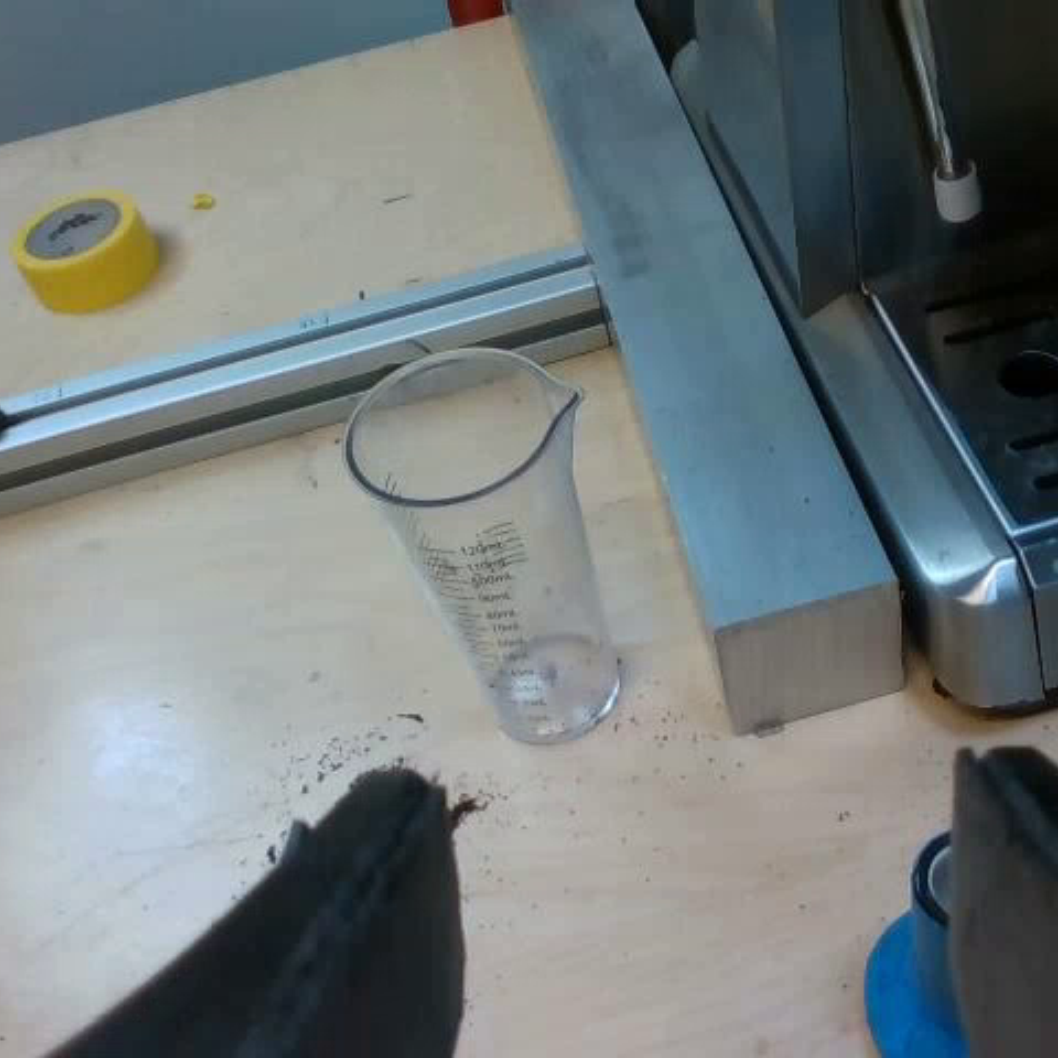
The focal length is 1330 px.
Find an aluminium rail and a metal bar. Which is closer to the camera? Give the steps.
Aluminium rail: at (258, 373), depth ≈ 48.9 cm
Metal bar: at (708, 373), depth ≈ 41.5 cm
Comparison: 41.5 < 48.9
Closer to the camera: metal bar
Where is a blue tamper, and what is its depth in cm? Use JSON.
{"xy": [918, 970], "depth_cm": 29.6}
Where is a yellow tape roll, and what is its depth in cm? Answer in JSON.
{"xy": [89, 247], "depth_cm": 57.3}
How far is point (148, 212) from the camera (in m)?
0.628
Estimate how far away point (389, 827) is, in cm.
10.2
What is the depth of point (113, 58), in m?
0.787
